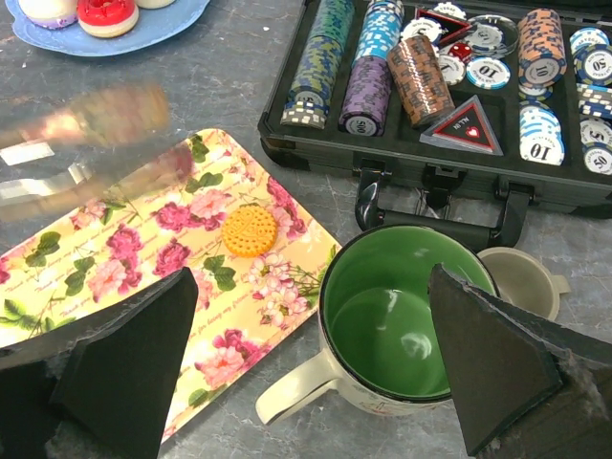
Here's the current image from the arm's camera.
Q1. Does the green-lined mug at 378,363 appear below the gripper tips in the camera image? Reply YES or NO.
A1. YES

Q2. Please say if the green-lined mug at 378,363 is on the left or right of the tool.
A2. right

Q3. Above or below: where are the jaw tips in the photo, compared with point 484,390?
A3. above

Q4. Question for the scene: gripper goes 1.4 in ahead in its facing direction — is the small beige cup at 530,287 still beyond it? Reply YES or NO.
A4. YES

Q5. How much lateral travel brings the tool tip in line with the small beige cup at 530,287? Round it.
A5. right by 16 cm

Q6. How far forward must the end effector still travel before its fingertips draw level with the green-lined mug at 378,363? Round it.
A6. about 4 cm

